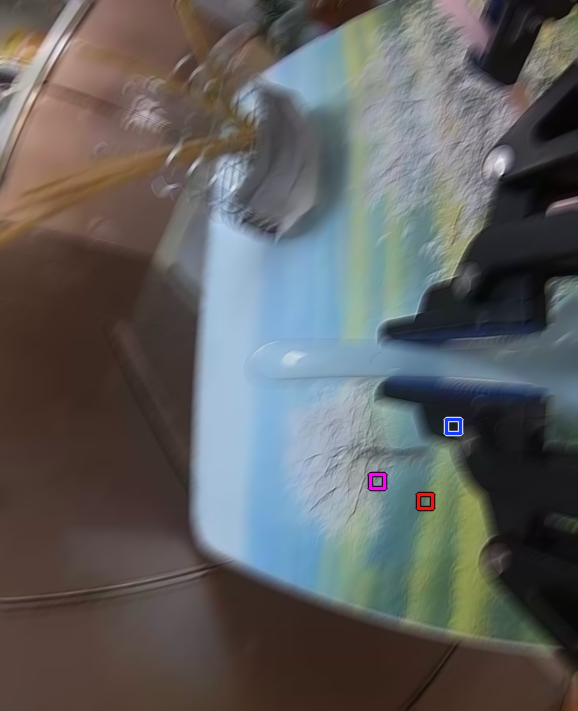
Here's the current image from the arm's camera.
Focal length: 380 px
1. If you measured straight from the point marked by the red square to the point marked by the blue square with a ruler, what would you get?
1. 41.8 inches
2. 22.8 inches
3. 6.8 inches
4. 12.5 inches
3
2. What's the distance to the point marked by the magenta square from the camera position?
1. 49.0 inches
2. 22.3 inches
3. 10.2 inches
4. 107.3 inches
3
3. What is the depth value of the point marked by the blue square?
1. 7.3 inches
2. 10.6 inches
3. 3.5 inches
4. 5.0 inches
3
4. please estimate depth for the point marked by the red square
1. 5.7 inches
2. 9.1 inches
2
